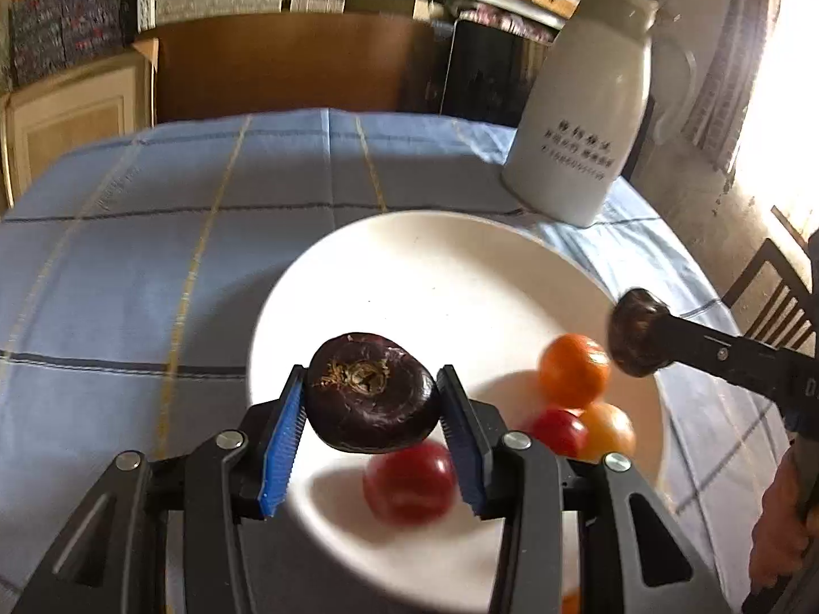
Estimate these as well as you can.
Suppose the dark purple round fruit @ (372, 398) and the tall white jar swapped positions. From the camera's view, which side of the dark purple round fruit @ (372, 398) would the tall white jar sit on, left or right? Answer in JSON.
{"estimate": "left"}

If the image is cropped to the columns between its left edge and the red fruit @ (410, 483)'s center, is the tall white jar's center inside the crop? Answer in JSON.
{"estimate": "no"}

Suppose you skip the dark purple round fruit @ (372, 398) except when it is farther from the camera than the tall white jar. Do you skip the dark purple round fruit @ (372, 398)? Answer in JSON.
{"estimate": "yes"}

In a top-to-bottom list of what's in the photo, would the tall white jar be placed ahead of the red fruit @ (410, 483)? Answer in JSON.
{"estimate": "yes"}

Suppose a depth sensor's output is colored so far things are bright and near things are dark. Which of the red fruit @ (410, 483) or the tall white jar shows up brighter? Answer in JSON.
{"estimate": "the tall white jar"}

